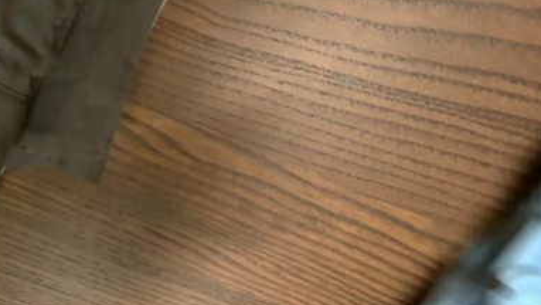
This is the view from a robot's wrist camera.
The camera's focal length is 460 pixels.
Query: Could you check if pixel [80, 237] is closer to the camera than 400 mm?
Result: yep
Query: How far is pixel [326, 196] from me, looking through this camera, in mm? Roughly is fine.
Result: approx. 234 mm
Query: Depth reading at pixel [299, 197], in mm? Roughly is fine.
Result: approx. 231 mm
Query: What's the distance to pixel [376, 29] from the camera position, in mm? Roughly is fine.
Result: approx. 221 mm
